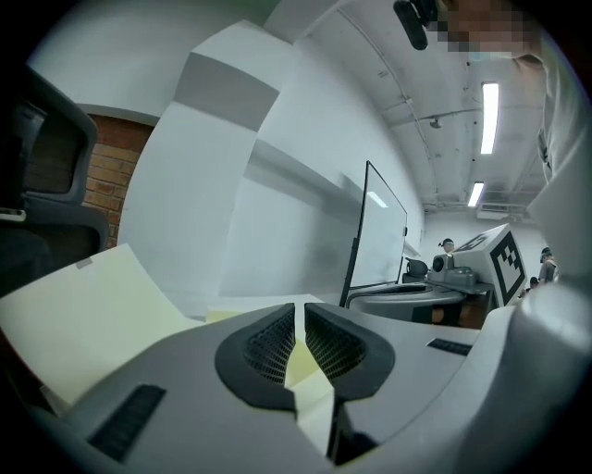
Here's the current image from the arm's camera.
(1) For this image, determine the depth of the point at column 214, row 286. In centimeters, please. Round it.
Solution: 48
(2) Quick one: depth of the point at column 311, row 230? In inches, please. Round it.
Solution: 38
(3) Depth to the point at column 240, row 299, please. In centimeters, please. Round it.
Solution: 52
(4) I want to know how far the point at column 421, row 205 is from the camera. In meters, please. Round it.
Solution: 3.15
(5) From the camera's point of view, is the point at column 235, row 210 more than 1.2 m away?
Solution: no
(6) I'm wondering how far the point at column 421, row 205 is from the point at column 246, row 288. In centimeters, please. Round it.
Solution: 466
